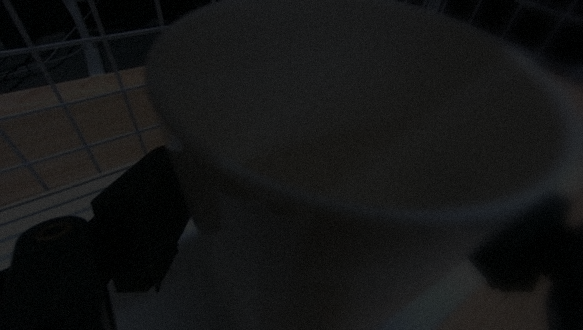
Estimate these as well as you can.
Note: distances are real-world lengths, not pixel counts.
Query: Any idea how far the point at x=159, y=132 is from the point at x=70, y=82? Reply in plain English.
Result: The direct distance between the point at x=159, y=132 and the point at x=70, y=82 works out to 118 millimeters.
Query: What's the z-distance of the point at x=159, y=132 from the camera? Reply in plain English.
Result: The range from the camera to the point at x=159, y=132 is 210 millimeters.
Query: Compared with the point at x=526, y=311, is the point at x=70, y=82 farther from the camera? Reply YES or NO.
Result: YES
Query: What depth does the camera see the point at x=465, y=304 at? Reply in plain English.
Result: As far as I can tell, the point at x=465, y=304 is 146 millimeters from the camera.
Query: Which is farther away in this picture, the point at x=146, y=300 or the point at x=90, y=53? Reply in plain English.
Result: Between the point at x=146, y=300 and the point at x=90, y=53, the object deeper in the scene is the point at x=90, y=53.
